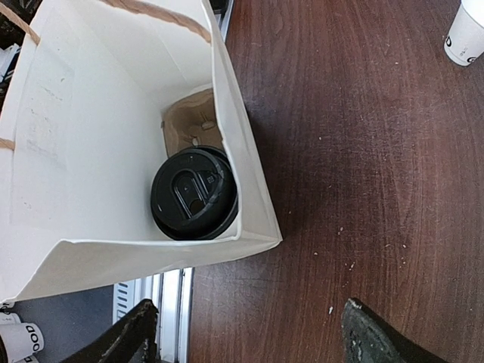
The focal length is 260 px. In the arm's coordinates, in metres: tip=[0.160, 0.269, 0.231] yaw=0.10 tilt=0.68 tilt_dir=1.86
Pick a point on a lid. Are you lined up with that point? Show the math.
Lid: at (193, 190)
Where the gripper would land if lowered straight down: (277, 268)
Error right in the picture: about -0.060 m
Error up in the picture: about 0.074 m
Picture right, in the arm's axes = (cos(yaw), sin(yaw)) = (cos(0.10), sin(0.10)) = (0.995, 0.100)
Picture up, in the arm's axes = (-sin(yaw), cos(yaw)) = (-0.100, 0.995)
Move = error right * picture right + error up * picture up = -0.060 * (0.995, 0.100) + 0.074 * (-0.100, 0.995) = (-0.067, 0.068) m
New position = tip + move = (0.160, 0.269) + (-0.067, 0.068) = (0.093, 0.337) m
Distance to move = sqrt((-0.067)^2 + 0.068^2) = 0.095 m
Lined up (within 0.02 m)? 0.095 >= 0.02, so no
